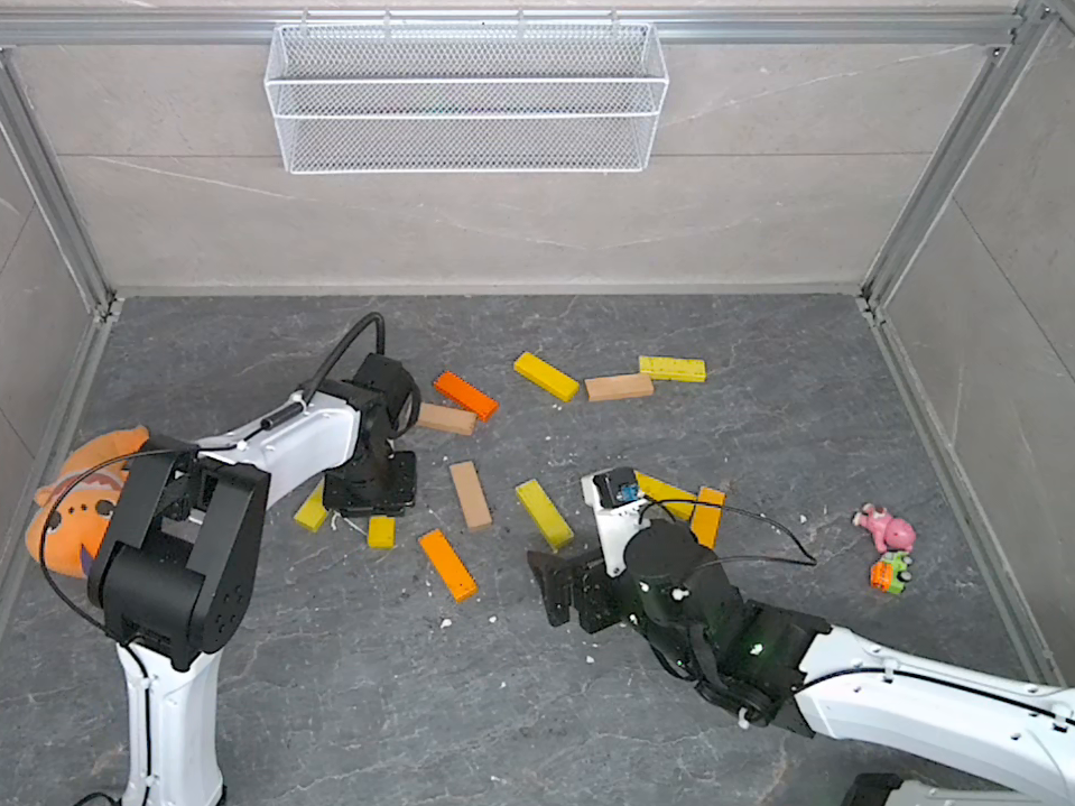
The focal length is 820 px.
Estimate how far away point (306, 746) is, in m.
0.828
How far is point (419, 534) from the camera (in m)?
0.976
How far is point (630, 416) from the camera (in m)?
1.095
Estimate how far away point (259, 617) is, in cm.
91.4
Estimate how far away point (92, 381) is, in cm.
115.2
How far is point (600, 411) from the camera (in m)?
1.095
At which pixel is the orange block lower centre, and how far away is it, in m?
(454, 573), 0.937 m
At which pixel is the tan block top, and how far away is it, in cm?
(629, 383), 112.0 cm
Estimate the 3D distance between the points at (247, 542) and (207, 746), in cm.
21.1
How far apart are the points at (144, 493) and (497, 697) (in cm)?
47.8
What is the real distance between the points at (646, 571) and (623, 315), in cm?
63.3
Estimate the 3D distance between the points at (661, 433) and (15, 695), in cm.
80.9
